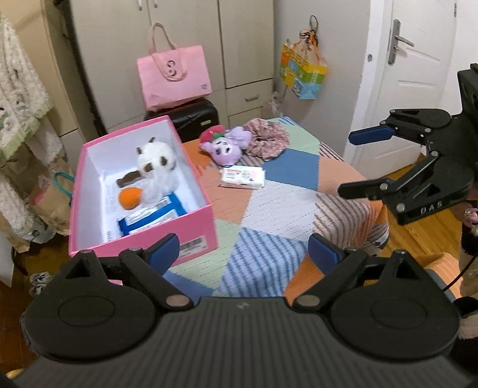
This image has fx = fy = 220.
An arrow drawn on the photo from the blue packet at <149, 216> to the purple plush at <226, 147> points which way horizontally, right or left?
right
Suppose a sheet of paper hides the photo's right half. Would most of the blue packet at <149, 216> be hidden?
no
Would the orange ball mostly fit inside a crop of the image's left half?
yes
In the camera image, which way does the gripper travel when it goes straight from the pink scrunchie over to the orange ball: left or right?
left
